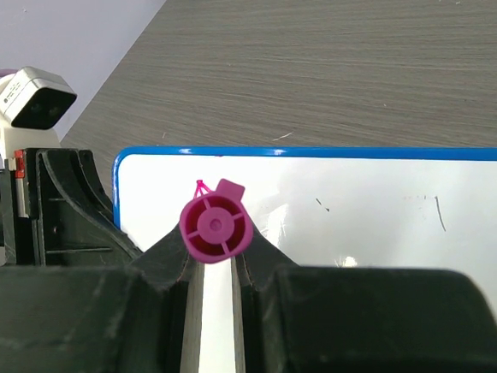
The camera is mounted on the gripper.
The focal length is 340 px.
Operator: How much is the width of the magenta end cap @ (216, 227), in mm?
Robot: 17 mm
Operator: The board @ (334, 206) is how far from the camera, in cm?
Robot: 18 cm
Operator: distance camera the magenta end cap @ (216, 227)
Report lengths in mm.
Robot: 83 mm
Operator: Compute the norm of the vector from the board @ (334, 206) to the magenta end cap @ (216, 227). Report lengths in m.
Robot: 0.12 m
